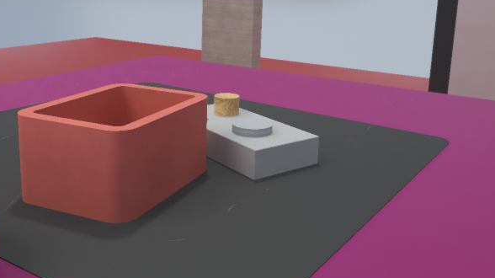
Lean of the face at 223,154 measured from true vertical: 0 degrees
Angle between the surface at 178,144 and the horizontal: 90 degrees
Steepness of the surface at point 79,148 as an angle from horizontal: 90 degrees
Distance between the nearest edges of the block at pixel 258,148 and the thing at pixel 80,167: 15 millimeters
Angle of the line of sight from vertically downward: 73 degrees
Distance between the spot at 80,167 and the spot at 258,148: 125 millimeters
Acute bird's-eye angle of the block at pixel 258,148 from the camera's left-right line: 52 degrees
